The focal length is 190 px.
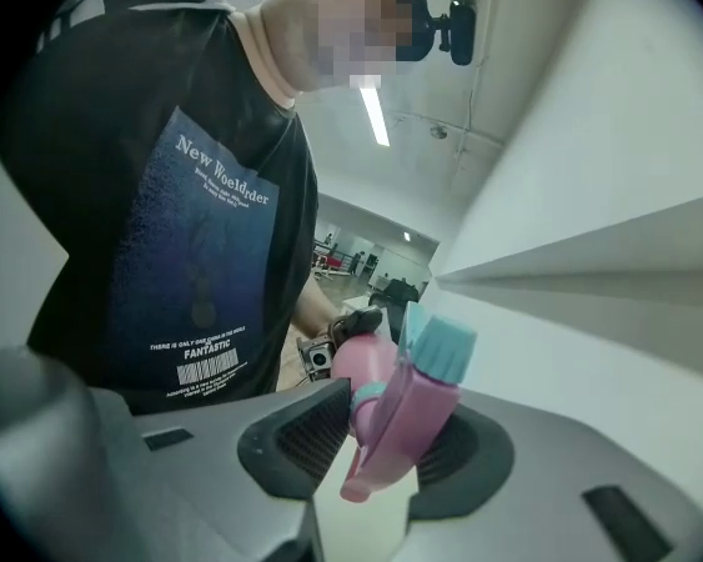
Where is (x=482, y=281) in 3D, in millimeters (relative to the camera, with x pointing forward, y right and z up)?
(1152, 930, 4)

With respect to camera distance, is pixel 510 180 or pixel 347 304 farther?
pixel 347 304

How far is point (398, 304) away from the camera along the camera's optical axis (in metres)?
1.665

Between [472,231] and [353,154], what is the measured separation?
3.413m

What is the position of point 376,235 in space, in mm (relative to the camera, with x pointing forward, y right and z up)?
(4848, 643, 1204)

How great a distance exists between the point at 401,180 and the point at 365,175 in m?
0.766

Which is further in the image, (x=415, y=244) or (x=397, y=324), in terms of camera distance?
(x=415, y=244)

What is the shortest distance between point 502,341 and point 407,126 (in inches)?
118.22

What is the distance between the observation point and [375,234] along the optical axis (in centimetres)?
484.1

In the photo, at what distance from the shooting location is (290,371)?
5.747 feet

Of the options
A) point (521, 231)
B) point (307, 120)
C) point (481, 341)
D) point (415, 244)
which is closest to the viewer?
point (521, 231)

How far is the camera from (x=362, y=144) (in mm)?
3474

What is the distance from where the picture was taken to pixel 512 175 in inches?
32.43

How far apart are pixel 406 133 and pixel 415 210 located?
135.4 centimetres

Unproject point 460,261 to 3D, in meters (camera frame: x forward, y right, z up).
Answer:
(1.441, 0.920, 0.174)

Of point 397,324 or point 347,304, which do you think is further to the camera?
point 347,304

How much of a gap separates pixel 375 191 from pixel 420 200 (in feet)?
2.978

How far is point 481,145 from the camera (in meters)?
1.698

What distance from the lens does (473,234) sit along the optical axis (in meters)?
1.348

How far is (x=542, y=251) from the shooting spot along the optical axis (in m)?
0.362

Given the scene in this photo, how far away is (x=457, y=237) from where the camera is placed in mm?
2423

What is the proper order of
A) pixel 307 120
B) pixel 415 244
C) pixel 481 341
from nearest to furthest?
1. pixel 481 341
2. pixel 307 120
3. pixel 415 244

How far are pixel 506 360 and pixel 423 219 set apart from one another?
3.159m
